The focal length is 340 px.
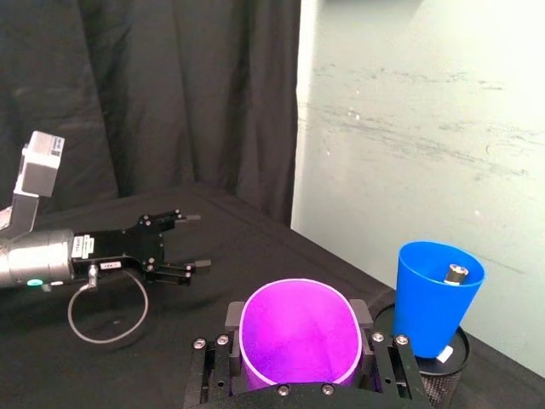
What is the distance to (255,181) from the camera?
1005 mm

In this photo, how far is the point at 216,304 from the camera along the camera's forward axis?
48.0cm

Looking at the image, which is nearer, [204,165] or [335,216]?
[204,165]

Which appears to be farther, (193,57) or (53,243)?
(193,57)

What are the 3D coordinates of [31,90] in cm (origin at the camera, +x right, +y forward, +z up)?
(-46.2, 64.0, 22.0)

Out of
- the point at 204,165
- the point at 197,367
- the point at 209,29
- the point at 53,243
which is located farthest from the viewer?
the point at 204,165

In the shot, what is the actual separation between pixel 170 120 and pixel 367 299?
61.4cm

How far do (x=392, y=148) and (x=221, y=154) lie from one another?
1.467 ft

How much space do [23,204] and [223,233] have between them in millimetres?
395

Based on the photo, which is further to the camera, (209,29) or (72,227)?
(209,29)

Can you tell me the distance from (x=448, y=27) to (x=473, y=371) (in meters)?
0.59

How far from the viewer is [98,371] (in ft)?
1.22

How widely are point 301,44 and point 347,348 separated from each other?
0.91 m

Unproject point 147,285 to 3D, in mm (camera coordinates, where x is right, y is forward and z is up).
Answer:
(-190, 512, -124)

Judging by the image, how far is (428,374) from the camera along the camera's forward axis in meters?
0.27

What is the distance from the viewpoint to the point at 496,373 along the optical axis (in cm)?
37.9

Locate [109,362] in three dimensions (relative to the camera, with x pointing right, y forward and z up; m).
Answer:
(-0.187, 0.383, -0.182)

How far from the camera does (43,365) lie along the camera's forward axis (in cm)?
37.7

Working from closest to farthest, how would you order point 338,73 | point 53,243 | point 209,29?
point 53,243 → point 209,29 → point 338,73

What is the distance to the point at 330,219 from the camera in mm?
1011

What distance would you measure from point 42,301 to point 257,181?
638 millimetres

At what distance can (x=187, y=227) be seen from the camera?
682 mm

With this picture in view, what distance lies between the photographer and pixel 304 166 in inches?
40.97
